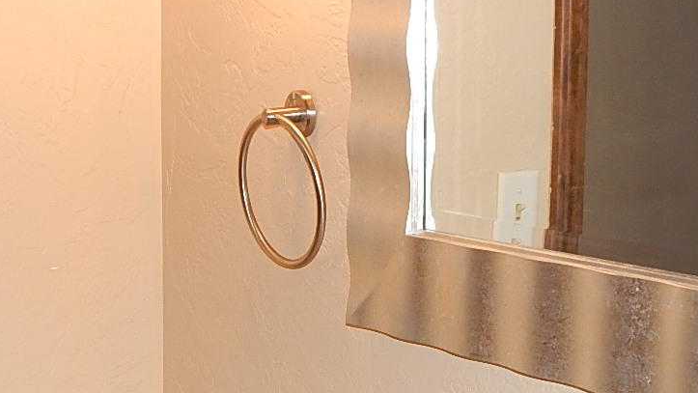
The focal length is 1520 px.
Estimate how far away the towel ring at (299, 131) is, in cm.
154.2
